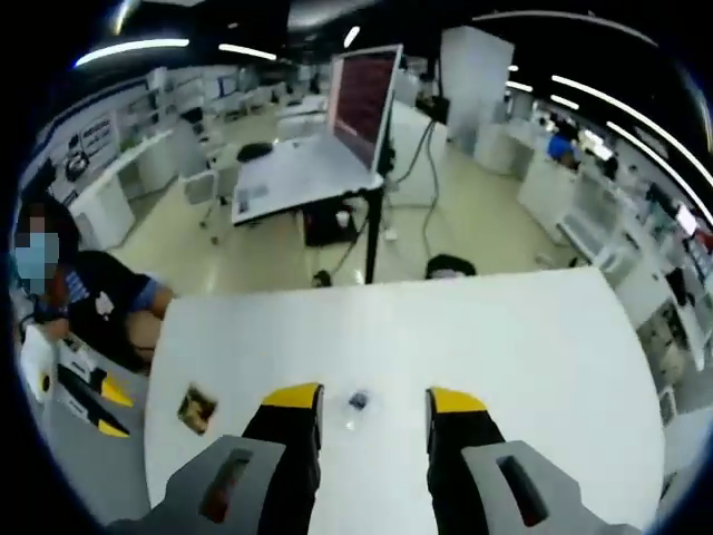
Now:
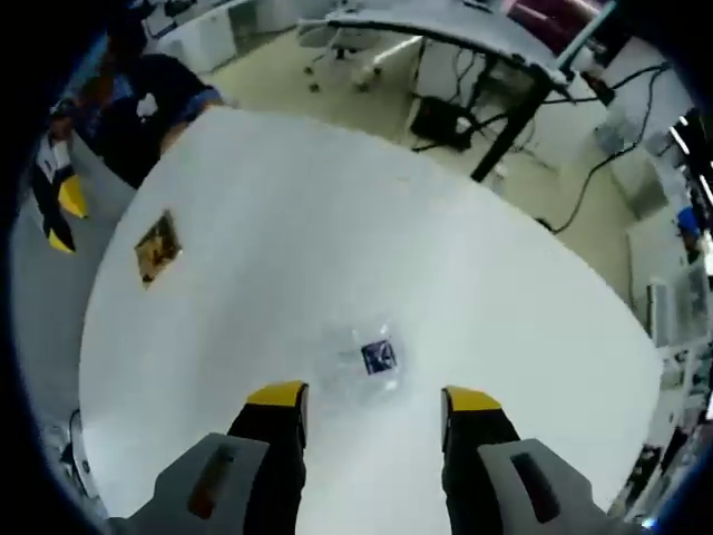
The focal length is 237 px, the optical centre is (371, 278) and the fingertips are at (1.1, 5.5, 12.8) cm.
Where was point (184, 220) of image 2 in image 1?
[208, 384]
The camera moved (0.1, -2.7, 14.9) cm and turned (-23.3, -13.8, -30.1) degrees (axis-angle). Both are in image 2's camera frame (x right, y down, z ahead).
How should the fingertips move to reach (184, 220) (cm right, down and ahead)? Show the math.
Match in image 1: (208, 384)
Lens distortion: too large to triangulate
Estimated depth ≈ 17.2 cm
Right of the camera ≈ -18.2 cm
Down from the camera ≈ -5.7 cm
From the fingertips = (right, down, depth) - fingertips = (-18.2, -5.7, 17.2) - (1.1, 5.5, 12.8) = (-19.3, -11.2, 4.4) cm
Between the fingers? no
